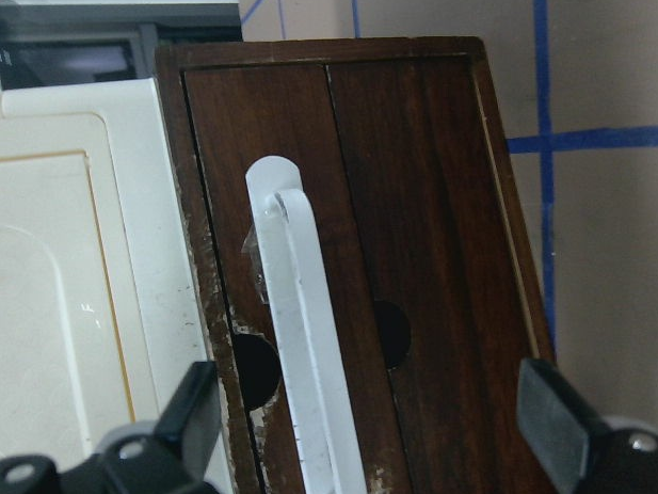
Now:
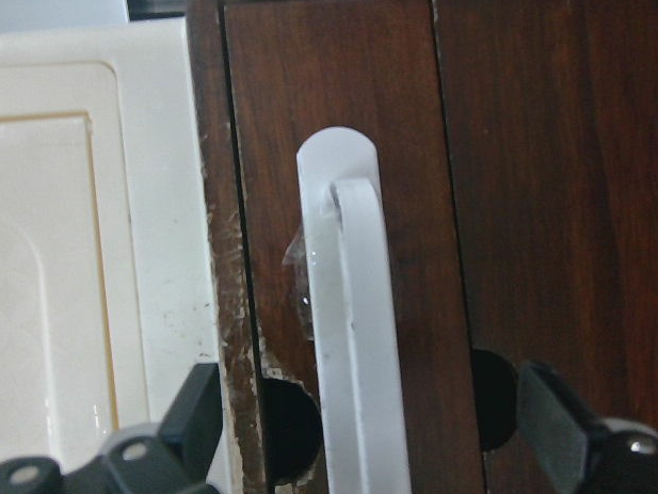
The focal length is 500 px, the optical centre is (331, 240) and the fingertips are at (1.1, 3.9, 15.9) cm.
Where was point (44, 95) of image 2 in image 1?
[48, 139]
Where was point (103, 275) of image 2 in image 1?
[107, 271]
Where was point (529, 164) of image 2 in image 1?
[398, 176]
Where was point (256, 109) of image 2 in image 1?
[213, 145]
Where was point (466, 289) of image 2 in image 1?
[366, 261]
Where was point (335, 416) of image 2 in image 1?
[289, 354]
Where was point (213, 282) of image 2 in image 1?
[193, 269]
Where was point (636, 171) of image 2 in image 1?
[464, 177]
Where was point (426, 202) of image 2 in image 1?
[334, 204]
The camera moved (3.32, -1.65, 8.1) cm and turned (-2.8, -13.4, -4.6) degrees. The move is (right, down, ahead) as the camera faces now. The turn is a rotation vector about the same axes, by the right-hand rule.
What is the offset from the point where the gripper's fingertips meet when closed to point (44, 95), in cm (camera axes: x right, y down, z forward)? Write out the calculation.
In image 1: (48, 139)
Lens distortion: small
With the camera's turn undone = (48, 139) rotated by (2.8, 13.4, 4.6) degrees = (193, 108)
Shift in x = 193 - 44 = 149 px
Pixels from centre = 193 - 331 = -138 px
Depth = (focal length * move right - pixels from centre * move ahead) / shift = (500 * 3.32 - (-138) * 8.1) / 149 = (1660 - (-1117.8)) / 149 = 2777.8 / 149 = 18.6 cm
Right of the camera = (x - centre x) * depth / focal length = (44 - 331) * 18.6 / 500 = -10.7 cm
Down from the camera = (y - centre y) * depth / focal length = (95 - 240) * 18.6 / 500 = -5.4 cm
From the fingertips = (right, down, depth) - fingertips = (-10.7, -5.4, 18.6) - (1.1, 3.9, 15.9) = (-11.8, -9.3, 2.7) cm
Between the fingers? no
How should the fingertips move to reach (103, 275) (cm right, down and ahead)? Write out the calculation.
In image 1: (107, 271)
Lens distortion: small
With the camera's turn undone = (107, 271) rotated by (2.8, 13.4, 4.6) degrees = (236, 233)
Shift in x = 236 - 103 = 133 px
Pixels from centre = 236 - 331 = -95 px
Depth = (focal length * move right - pixels from centre * move ahead) / shift = (500 * 3.32 - (-95) * 8.1) / 133 = (1660 - (-769.5)) / 133 = 2429.5 / 133 = 18.3 cm
Right of the camera = (x - centre x) * depth / focal length = (103 - 331) * 18.3 / 500 = -8.3 cm
Down from the camera = (y - centre y) * depth / focal length = (275 - 240) * 18.3 / 500 = 1.3 cm
From the fingertips = (right, down, depth) - fingertips = (-8.3, 1.3, 18.3) - (1.1, 3.9, 15.9) = (-9.4, -2.6, 2.4) cm
Between the fingers? no
